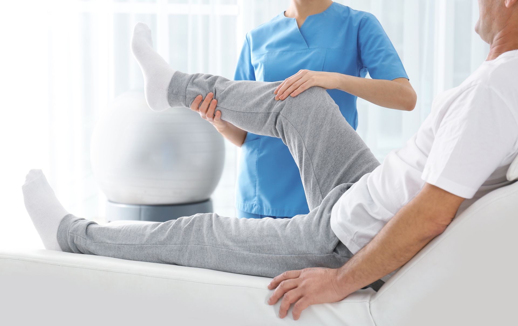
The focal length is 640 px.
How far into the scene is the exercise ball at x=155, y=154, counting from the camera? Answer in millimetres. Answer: 2638 mm
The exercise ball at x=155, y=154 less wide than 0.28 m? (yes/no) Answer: no
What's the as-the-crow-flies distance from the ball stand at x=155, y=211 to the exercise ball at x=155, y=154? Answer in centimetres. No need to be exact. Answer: 25 cm
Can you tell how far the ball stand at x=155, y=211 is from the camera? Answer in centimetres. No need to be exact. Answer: 271 cm
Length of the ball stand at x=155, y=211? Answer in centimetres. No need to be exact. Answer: 45 cm
